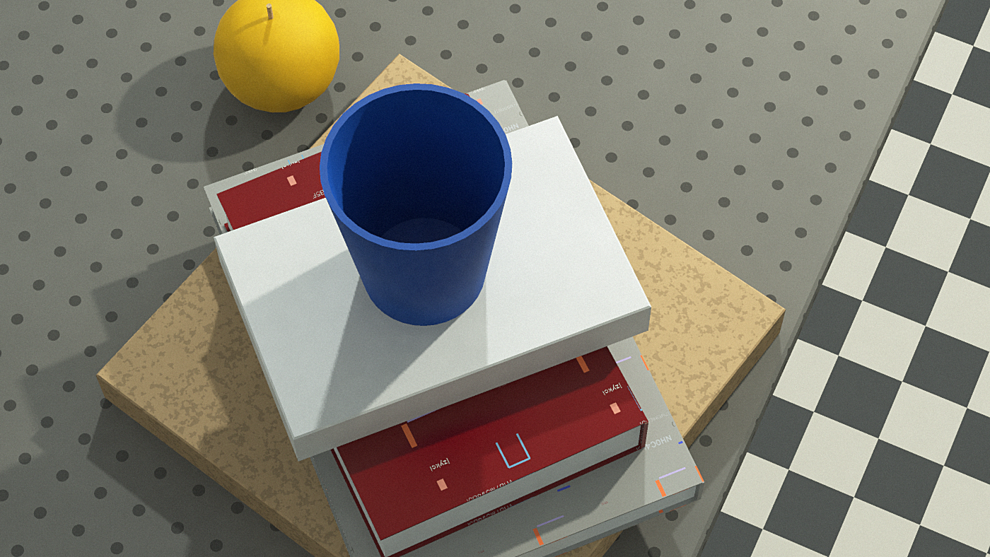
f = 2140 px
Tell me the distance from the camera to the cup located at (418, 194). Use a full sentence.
The cup located at (418, 194) is at a depth of 0.925m.
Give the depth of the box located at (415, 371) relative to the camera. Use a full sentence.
Along the camera's viewing axis, the box located at (415, 371) is 0.910m out.
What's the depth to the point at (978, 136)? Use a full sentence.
The point at (978, 136) has a depth from the camera of 1.903m.
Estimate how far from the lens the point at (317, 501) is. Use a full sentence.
The range from the camera to the point at (317, 501) is 0.965m.
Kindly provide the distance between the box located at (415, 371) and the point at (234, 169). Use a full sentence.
The box located at (415, 371) and the point at (234, 169) sit about 0.214m from each other.
